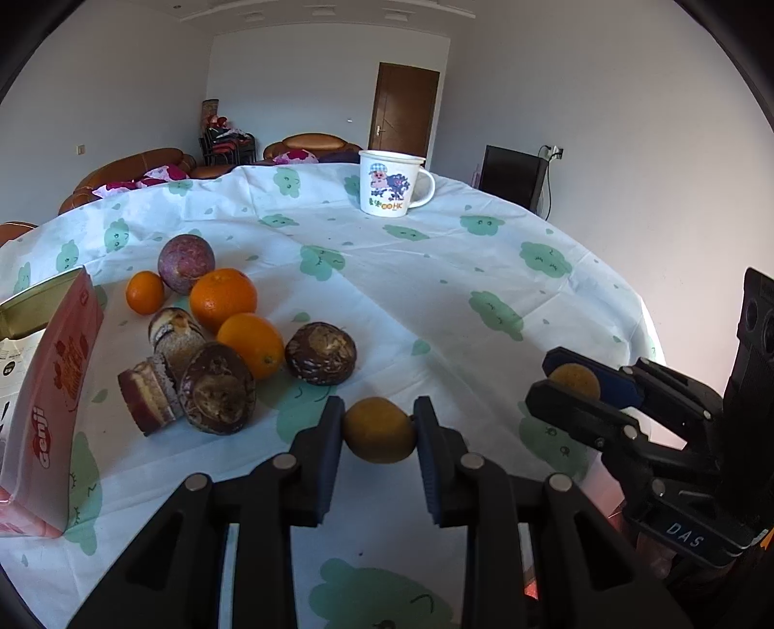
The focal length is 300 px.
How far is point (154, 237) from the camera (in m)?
0.300
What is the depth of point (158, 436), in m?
0.111
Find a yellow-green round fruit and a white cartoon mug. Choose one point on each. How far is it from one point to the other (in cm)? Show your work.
Yellow-green round fruit: pixel (380, 433), depth ≈ 10.1 cm
White cartoon mug: pixel (388, 175), depth ≈ 38.2 cm
Offset across the image ≈ 25.8 cm
Depth offset = 38.2 − 10.1 = 28.1 cm
Distance = √(offset across the image² + depth offset²) = √(25.8² + 28.1²) = 38.1 cm
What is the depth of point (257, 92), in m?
2.968
